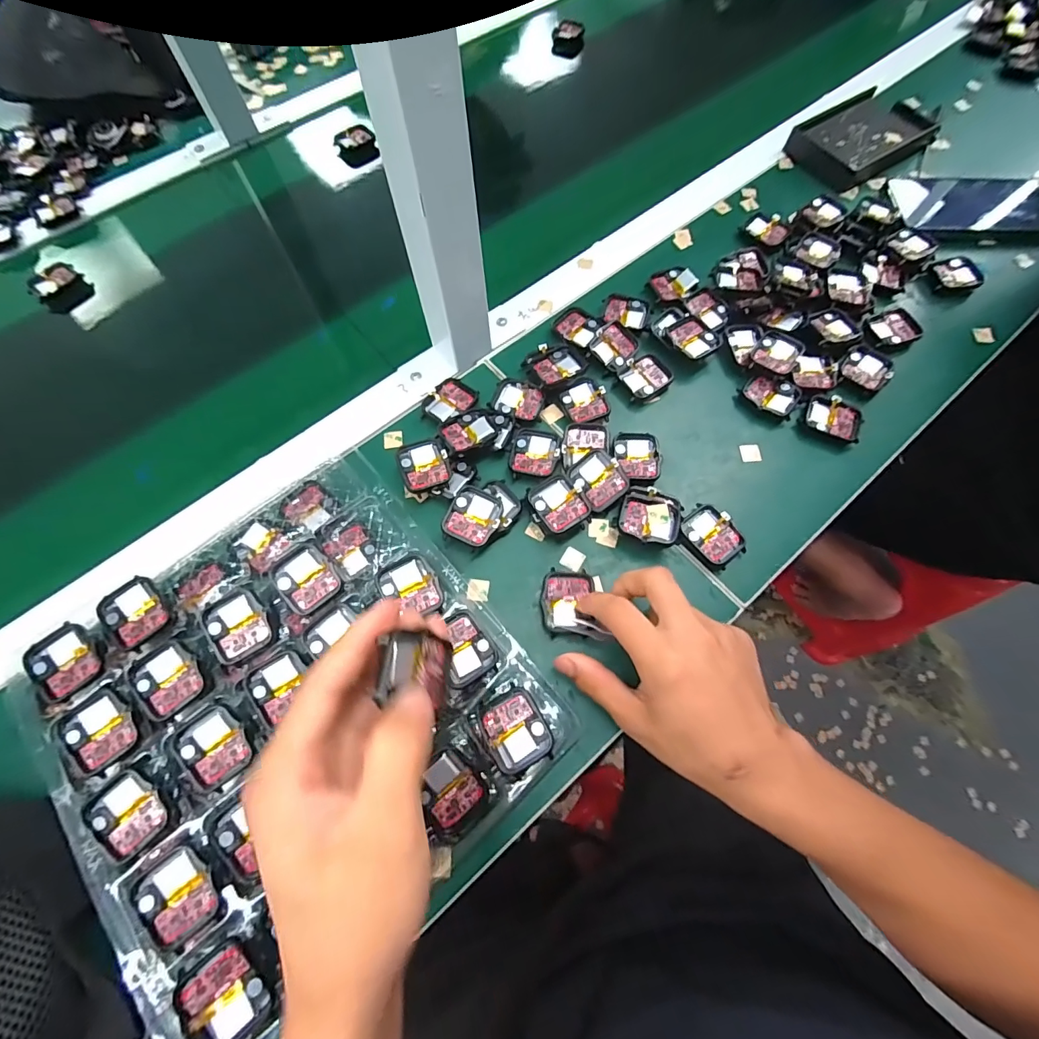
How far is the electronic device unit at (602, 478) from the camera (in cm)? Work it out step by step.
Opposite edges: (582, 457), (615, 503)
Real span: about 4.4 cm
Span in pixels = sqrt((615 - 582)^2 + (503 - 457)^2) = 57 px
Focal length: about 460 px
Depth = focal length * real span / span in pixels = 460 * 4.4 / 57 = 35.5 cm
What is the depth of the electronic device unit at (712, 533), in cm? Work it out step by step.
Opposite edges: (691, 511), (732, 560)
Real span: about 4.8 cm
Span in pixels = sqrt((732 - 691)^2 + (560 - 511)^2) = 64 px
Depth = focal length * real span / span in pixels = 460 * 4.8 / 64 = 34.5 cm
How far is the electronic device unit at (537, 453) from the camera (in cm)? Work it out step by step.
Opposite edges: (508, 454), (560, 454)
Real span: about 4.2 cm
Span in pixels = 560 - 508 = 52 px
Depth = focal length * real span / span in pixels = 460 * 4.2 / 52 = 37.2 cm
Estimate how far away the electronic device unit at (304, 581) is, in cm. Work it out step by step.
Opposite edges: (281, 598), (330, 562)
Real span: about 4.3 cm
Span in pixels = sqrt((330 - 281)^2 + (598 - 562)^2) = 61 px
Depth = focal length * real span / span in pixels = 460 * 4.3 / 61 = 32.4 cm
